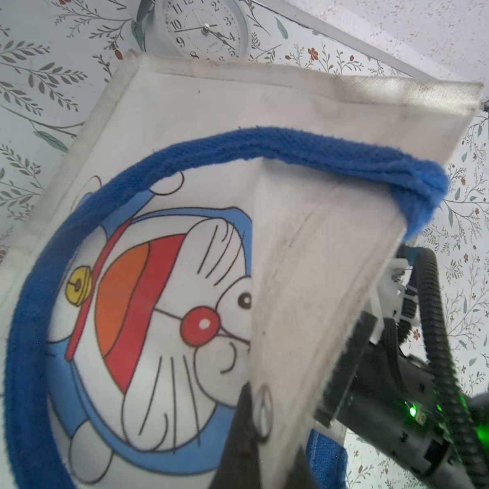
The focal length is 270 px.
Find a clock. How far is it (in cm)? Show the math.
Location: (199, 29)
Endpoints: (146, 30), (247, 30)
Span in the image = 247 - 146 = 101 px
Real span ≈ 10.8 cm
Distance = focal length · real span / span in the image = 270 · 10.8 / 101 = 28.9 cm
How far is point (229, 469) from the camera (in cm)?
6.0
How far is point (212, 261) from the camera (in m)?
0.136
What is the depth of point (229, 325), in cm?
12.1
